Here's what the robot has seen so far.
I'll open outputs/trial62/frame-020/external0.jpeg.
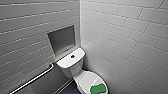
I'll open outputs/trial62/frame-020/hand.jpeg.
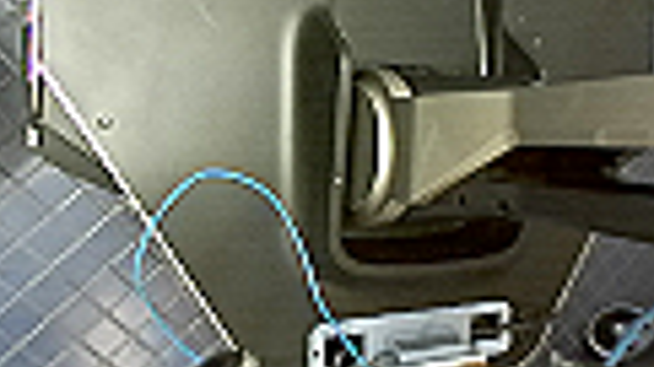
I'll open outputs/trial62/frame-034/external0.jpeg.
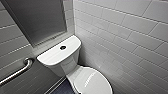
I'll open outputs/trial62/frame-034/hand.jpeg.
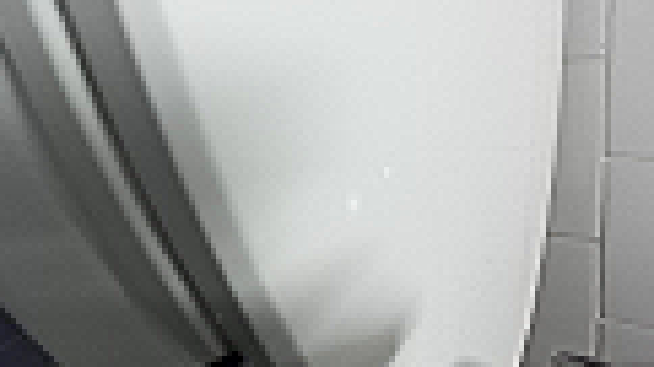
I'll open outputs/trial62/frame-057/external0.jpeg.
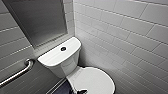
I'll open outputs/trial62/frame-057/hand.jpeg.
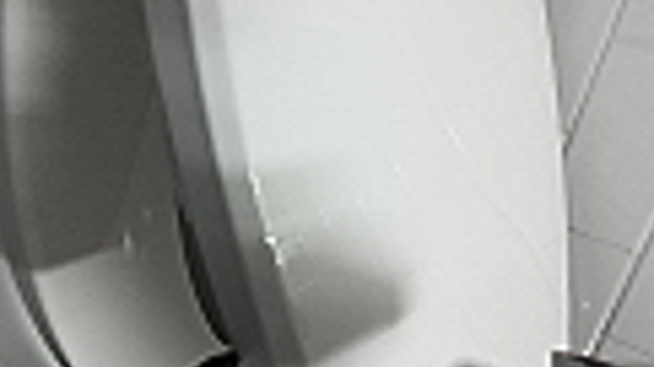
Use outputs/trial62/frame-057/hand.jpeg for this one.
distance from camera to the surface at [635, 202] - 17 in
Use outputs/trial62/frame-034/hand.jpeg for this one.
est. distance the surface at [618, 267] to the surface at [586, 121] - 5 in
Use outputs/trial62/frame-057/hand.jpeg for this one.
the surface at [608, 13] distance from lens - 17 in
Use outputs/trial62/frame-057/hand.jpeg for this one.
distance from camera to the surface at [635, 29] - 16 in
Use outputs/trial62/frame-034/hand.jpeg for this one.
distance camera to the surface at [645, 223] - 17 in
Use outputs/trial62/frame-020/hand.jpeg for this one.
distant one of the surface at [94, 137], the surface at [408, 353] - the surface at [408, 353]
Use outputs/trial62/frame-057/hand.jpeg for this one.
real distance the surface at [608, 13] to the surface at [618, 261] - 9 in
